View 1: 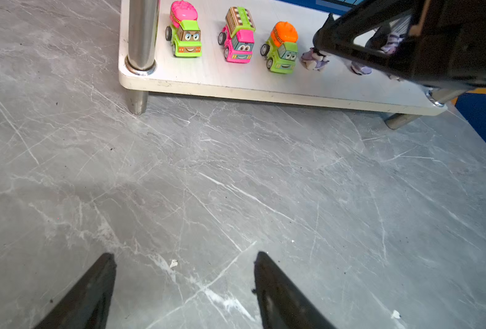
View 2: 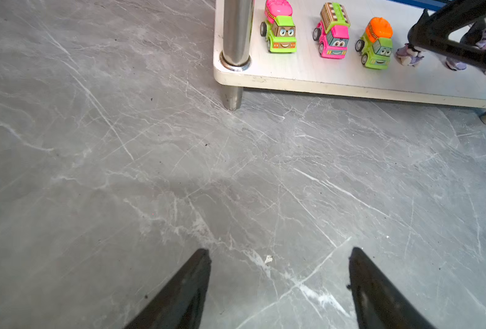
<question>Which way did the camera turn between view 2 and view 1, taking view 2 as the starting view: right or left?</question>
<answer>right</answer>
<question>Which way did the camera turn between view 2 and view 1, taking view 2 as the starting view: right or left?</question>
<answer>right</answer>
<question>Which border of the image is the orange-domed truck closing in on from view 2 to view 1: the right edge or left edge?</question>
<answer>left edge</answer>
